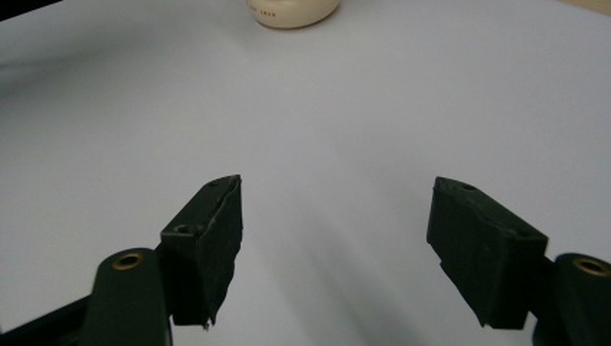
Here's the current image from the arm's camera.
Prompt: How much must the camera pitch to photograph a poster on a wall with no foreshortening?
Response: roughly 53 degrees

